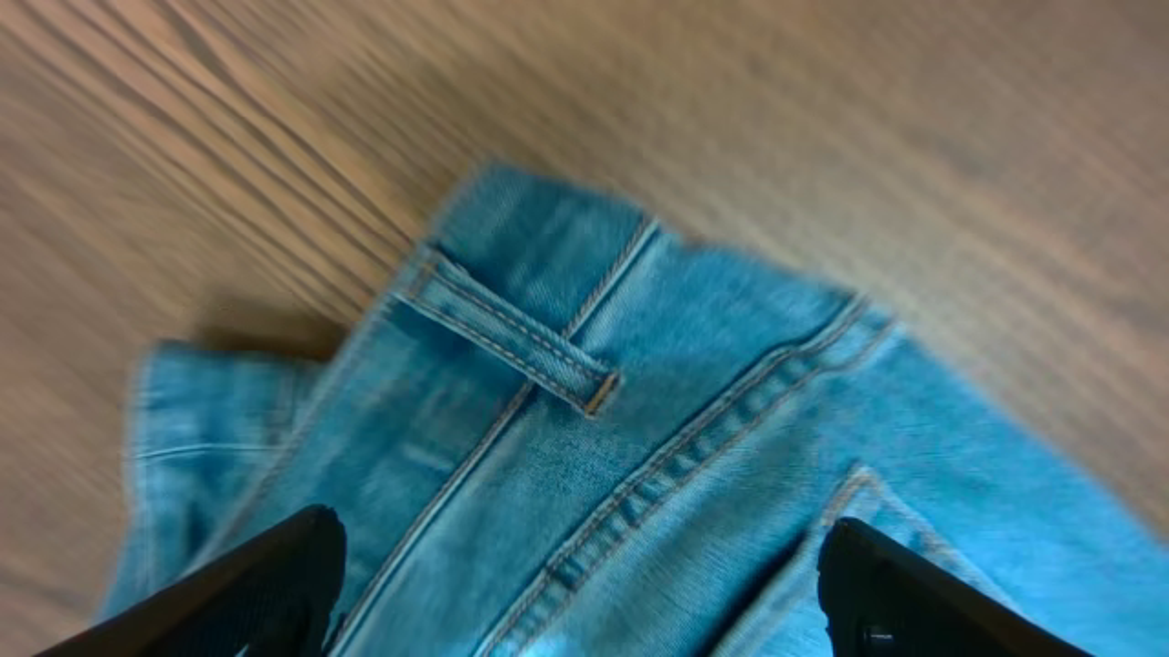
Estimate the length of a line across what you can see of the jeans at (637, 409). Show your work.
Actual size ~ 26.8 cm
Opposite edges: (134, 409), (994, 409)
Apparent size = 994 - 134 = 860 px
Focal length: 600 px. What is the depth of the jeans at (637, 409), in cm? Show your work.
Depth = focal length * actual size / apparent size = 600 * 26.8 / 860 = 18.7 cm
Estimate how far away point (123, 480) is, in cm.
18.4
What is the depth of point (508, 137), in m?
0.18
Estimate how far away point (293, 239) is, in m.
0.18
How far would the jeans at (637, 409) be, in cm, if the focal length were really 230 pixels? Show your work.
Depth = focal length * actual size / apparent size = 230 * 26.8 / 860 = 7.2 cm
